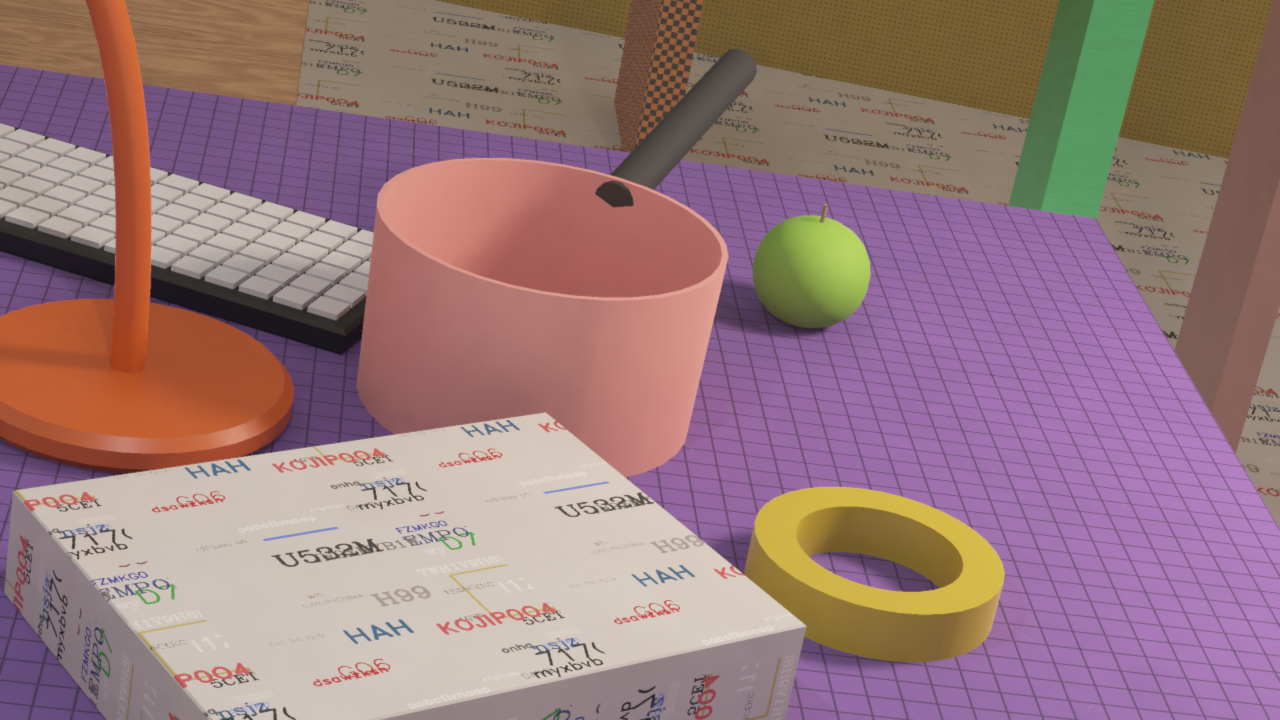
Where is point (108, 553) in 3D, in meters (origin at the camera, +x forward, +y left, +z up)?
(1.005, 0.202, -0.074)

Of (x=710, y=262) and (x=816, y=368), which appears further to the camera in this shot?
(x=816, y=368)

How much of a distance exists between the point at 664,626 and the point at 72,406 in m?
0.311

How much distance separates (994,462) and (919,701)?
9.93 inches

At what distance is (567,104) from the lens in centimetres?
402.1

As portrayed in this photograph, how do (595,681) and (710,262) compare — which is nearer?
(595,681)

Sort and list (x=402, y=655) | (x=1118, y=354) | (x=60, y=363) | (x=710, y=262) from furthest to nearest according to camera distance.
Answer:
(x=1118, y=354) > (x=710, y=262) > (x=60, y=363) > (x=402, y=655)

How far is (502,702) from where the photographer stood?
967mm

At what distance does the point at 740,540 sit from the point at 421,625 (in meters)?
0.248

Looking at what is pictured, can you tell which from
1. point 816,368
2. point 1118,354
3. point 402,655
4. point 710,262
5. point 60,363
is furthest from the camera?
point 1118,354

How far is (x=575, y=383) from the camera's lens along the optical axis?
120.6 centimetres

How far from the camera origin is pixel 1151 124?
170.82 inches

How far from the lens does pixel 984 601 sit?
1.143 meters

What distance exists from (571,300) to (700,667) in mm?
226

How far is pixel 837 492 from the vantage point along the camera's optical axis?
3.986 feet

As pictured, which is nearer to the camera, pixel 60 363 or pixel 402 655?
pixel 402 655

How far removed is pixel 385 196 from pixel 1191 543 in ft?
1.397

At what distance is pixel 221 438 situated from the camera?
1176mm

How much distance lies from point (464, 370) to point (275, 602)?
0.780ft

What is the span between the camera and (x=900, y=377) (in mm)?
1408

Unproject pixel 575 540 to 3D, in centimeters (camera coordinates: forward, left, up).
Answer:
(107.9, 2.6, -7.4)

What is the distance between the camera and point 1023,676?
1.139m

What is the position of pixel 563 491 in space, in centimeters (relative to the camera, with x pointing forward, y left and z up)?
(111.6, 3.2, -5.6)
